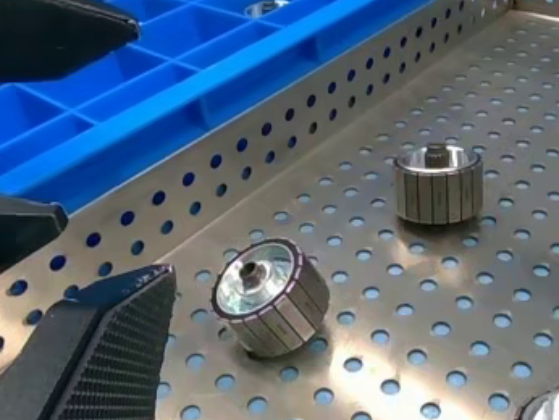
What is the depth value of point column 403, row 34, in inches?
14.3
What is the depth value of point column 230, row 388, in inches?
9.0
What is the depth value of point column 346, row 139, in inches?
13.6
What is the depth value of point column 383, row 225, in inches?
11.4
What is the depth value of point column 117, row 160, in inches?
10.3
What is the depth value of point column 165, row 239, in inches?
11.0
What's the range from the camera to point column 403, row 86, in inches?
15.0
